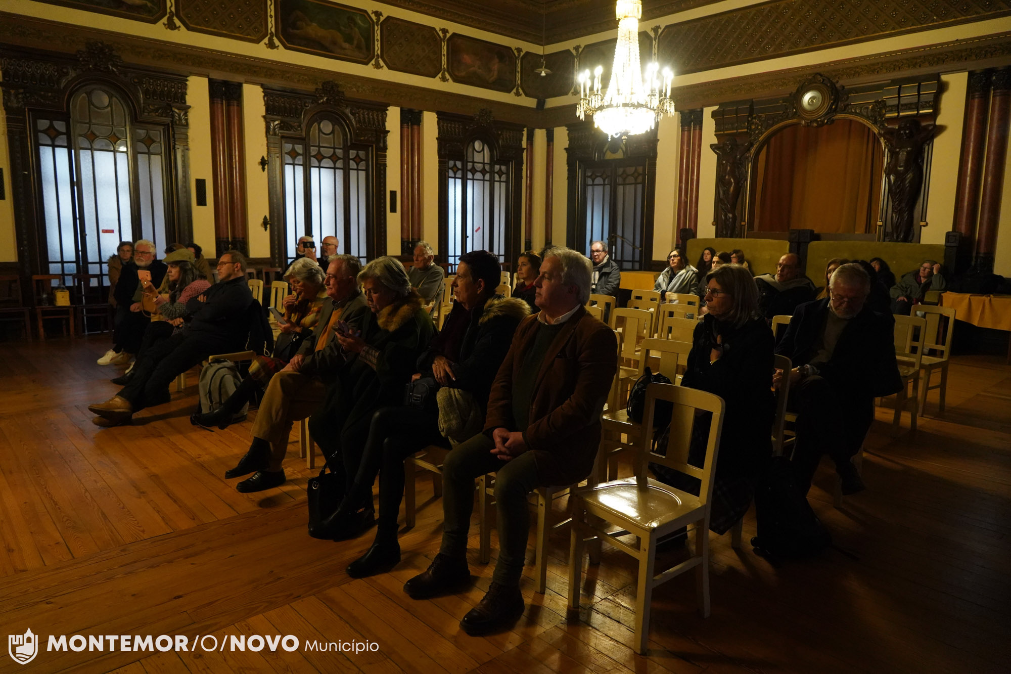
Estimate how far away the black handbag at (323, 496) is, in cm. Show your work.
Endpoints: (333, 458), (310, 535)
True size ≈ 37.1 cm
Size in the image = √((333 − 310)² + (535 − 458)²) = 80 px
Focal length ≈ 680 px
Depth = focal length × true size ÷ size in the image = 680 × 37.1 ÷ 80 = 315.4 cm
